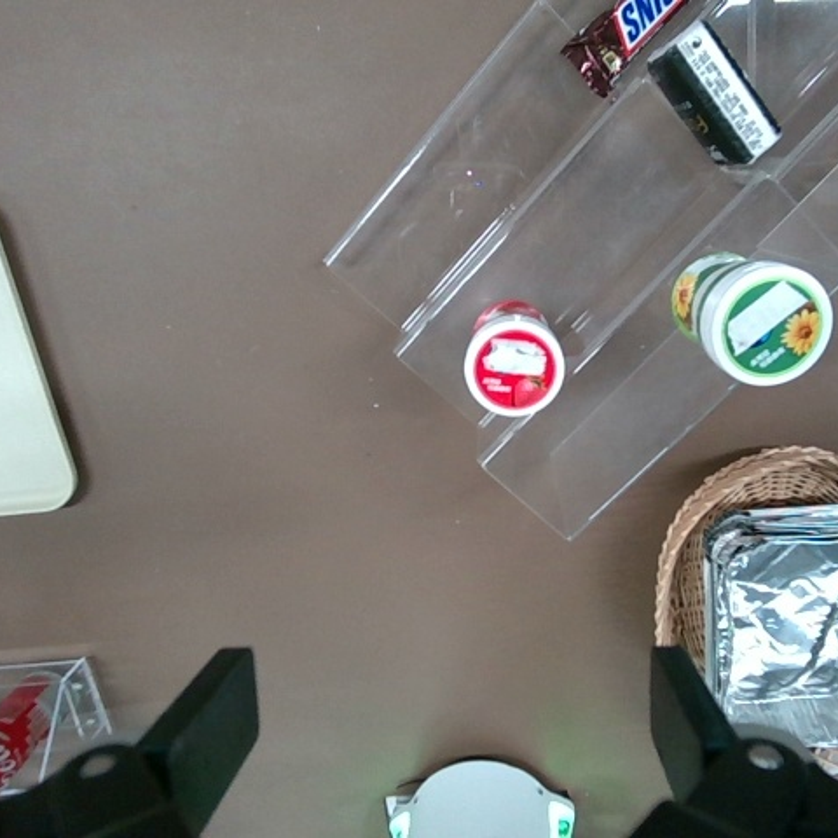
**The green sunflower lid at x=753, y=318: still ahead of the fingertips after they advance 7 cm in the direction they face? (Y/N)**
Y

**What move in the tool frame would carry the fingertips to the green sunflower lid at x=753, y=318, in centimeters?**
Right by 12.1 cm, up by 7.9 cm, forward by 15.2 cm

